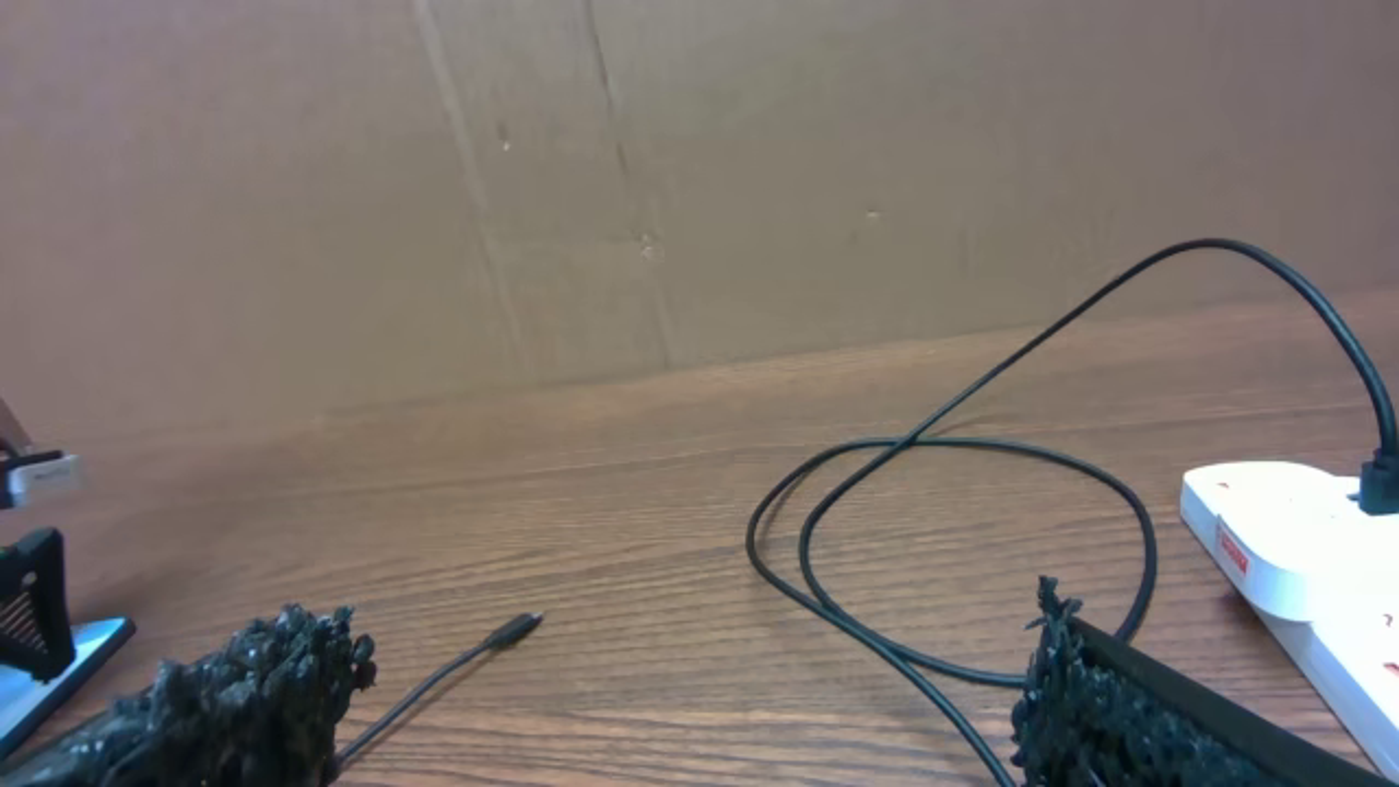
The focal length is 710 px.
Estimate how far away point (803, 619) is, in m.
0.347
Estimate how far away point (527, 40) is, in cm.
56.4
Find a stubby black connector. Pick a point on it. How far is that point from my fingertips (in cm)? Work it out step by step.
Where the fingertips would meet: at (691, 651), depth ≈ 9.5 cm
Stubby black connector: at (1378, 471), depth ≈ 26.8 cm
Ahead = object depth - fingertip depth = 26.8 - 9.5 = 17.3 cm
Right of the fingertips ≈ 26.1 cm
Down from the fingertips ≈ -0.4 cm
Distance = √(ahead² + right² + down²) = √(17.3² + 26.1² + (-0.4)²) = 31.3 cm
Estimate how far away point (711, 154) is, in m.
0.576
